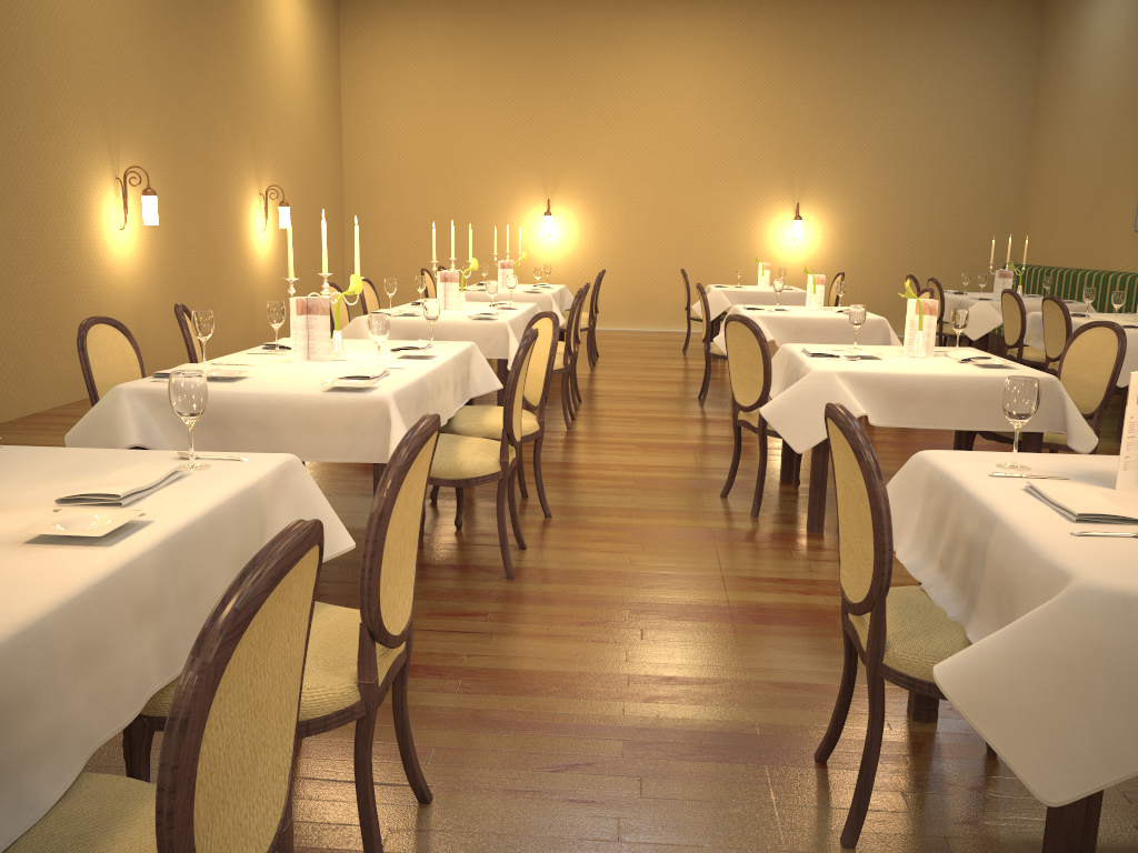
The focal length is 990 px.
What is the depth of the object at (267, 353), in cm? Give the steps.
Opposite edges: (247, 352), (282, 354)
True size ≈ 15.7 cm
Apparent size = √((282 - 247)² + (354 - 352)²) = 35 px
Distance = focal length × true size / apparent size = 990 × 15.7 / 35 = 444.1 cm
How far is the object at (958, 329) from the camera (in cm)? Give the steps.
Opposite edges: (959, 308), (957, 348)
True size ≈ 20.3 cm
Apparent size = √((959 - 957)² + (348 - 308)²) = 40 px
Distance = focal length × true size / apparent size = 990 × 20.3 / 40 = 502.4 cm
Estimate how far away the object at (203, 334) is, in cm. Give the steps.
Opposite edges: (197, 310), (206, 364)
True size ≈ 22.3 cm
Apparent size = √((206 - 197)² + (364 - 310)²) = 55 px
Distance = focal length × true size / apparent size = 990 × 22.3 / 55 = 401.4 cm
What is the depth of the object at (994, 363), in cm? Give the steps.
Opposite edges: (971, 363), (1011, 363)
True size ≈ 18.3 cm
Apparent size = 1011 - 971 = 40 px
Distance = focal length × true size / apparent size = 990 × 18.3 / 40 = 452.9 cm
